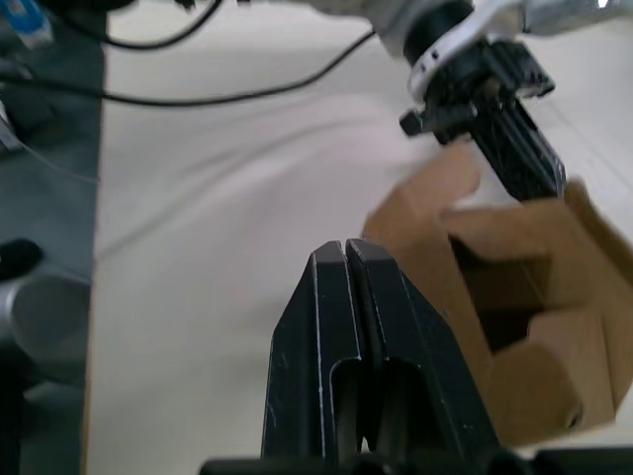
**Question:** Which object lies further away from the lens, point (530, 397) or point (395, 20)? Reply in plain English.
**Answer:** Probably point (395, 20).

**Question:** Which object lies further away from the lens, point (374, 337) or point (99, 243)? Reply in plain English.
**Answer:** Probably point (99, 243).

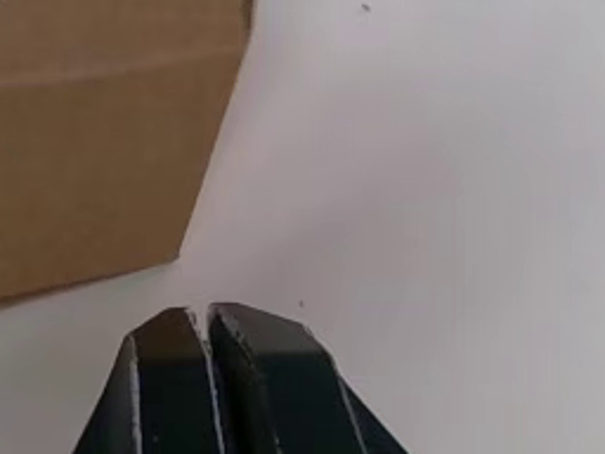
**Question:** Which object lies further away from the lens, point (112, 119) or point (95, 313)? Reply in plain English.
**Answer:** Probably point (95, 313).

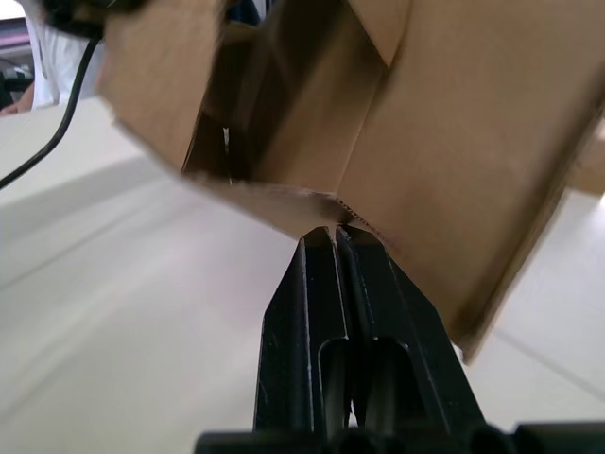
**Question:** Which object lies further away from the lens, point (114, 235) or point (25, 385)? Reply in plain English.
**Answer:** Probably point (114, 235).

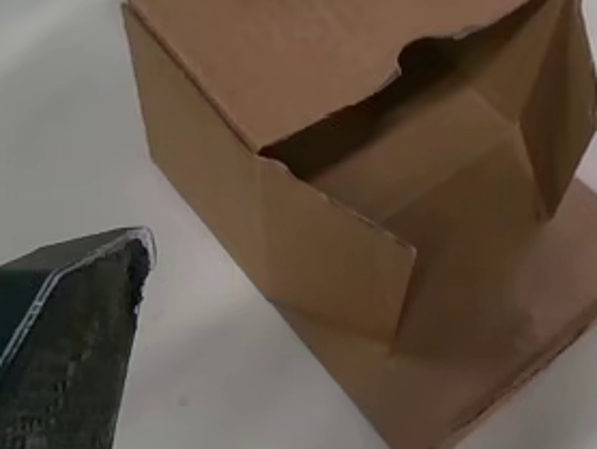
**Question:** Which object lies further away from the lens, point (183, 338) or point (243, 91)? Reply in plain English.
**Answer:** Probably point (183, 338).

